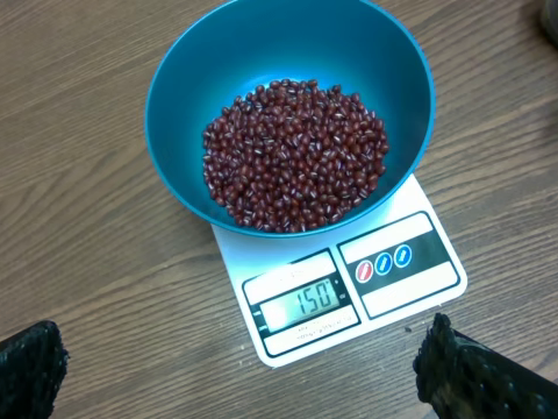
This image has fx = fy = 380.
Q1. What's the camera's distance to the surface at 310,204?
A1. Depth: 10 in.

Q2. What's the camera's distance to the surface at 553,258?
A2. Depth: 11 in.

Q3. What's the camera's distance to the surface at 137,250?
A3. Depth: 12 in.

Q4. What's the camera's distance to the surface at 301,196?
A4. Depth: 10 in.

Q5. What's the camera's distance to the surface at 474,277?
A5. Depth: 11 in.

